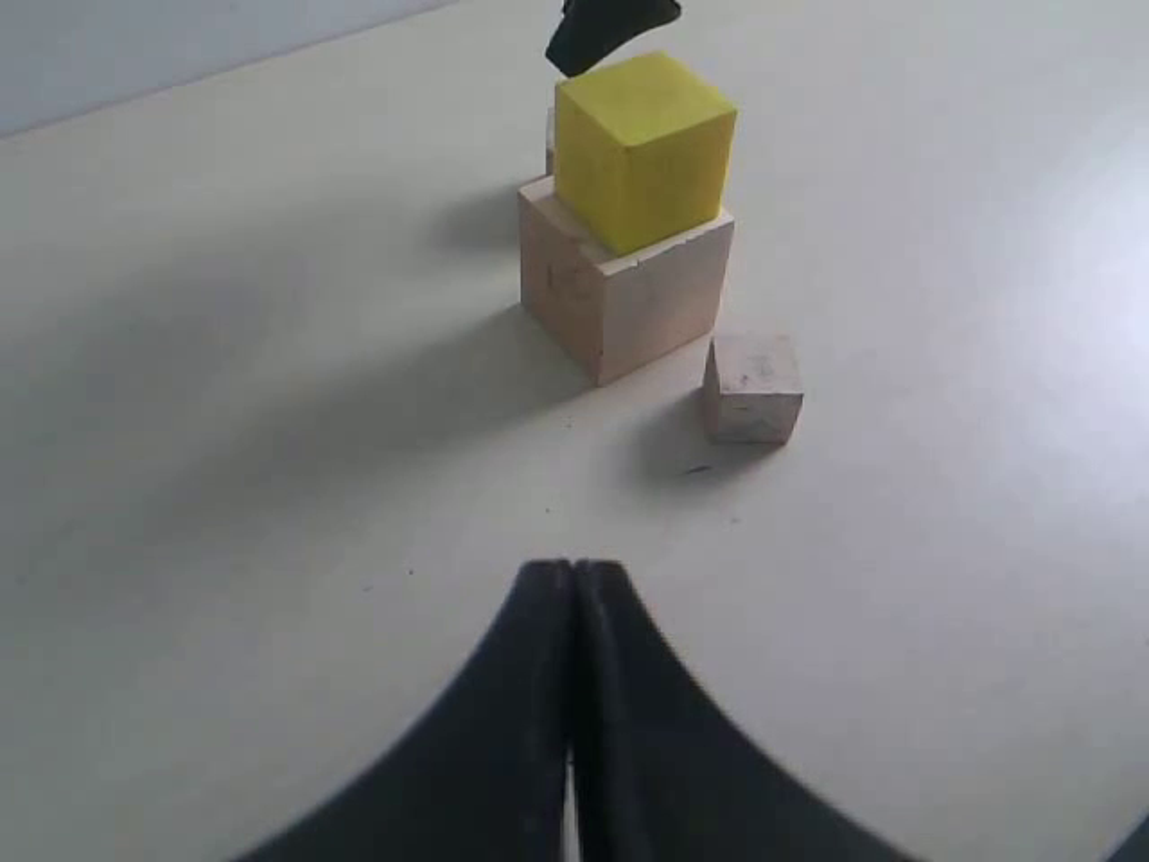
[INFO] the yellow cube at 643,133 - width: 9.1 cm
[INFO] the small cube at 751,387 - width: 4.7 cm
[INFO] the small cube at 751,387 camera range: 42.1 cm
